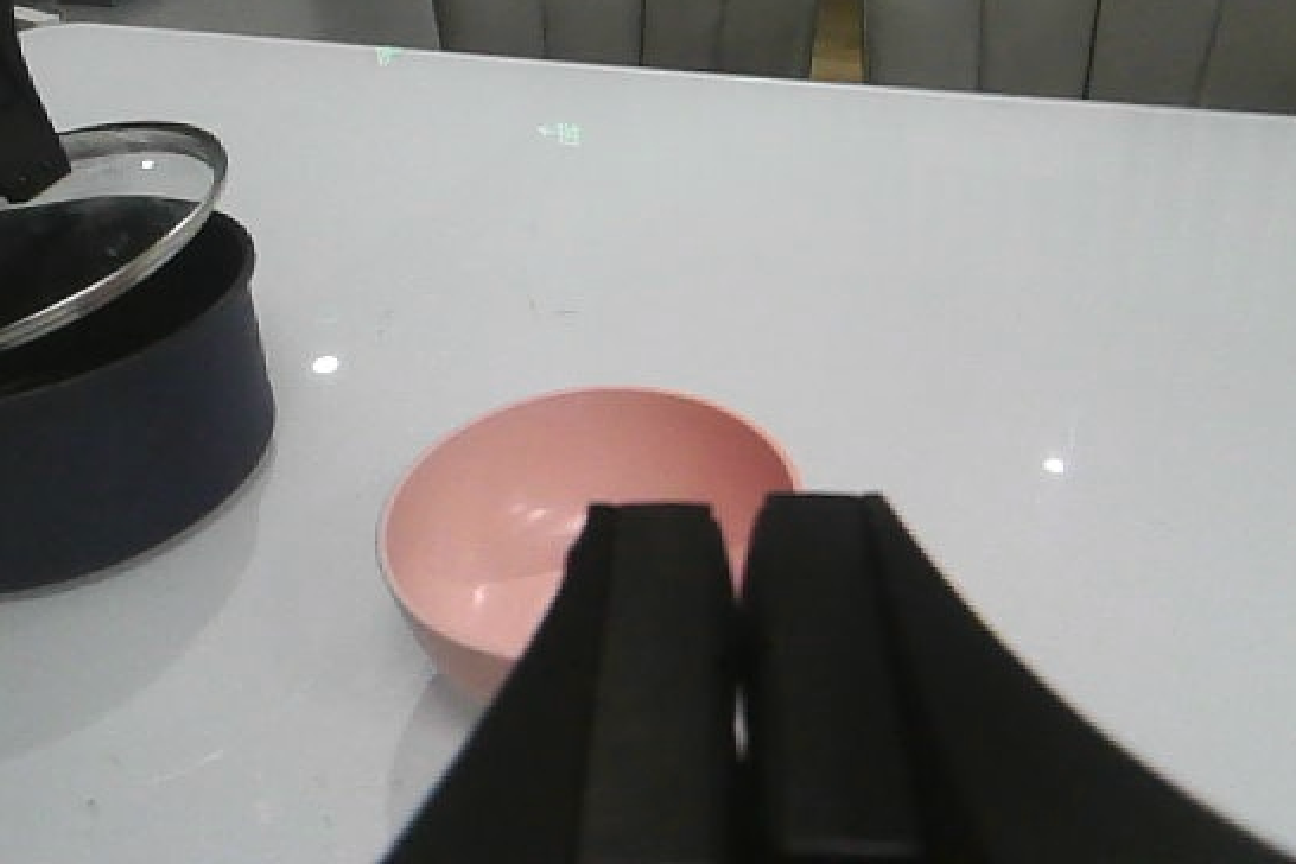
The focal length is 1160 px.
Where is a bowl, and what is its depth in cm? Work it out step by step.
Position in the image: (483, 521)
Opposite edges: (398, 598), (752, 426)
Apparent size = √((752 − 398)² + (598 − 426)²) = 394 px
Physical size ≈ 12.9 cm
Depth = focal length × physical size ÷ apparent size = 1160 × 12.9 ÷ 394 = 38.0 cm
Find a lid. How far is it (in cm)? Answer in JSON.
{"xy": [43, 259], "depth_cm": 44.7}
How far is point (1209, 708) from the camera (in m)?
0.370
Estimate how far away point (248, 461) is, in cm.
47.5
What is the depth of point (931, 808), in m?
0.076
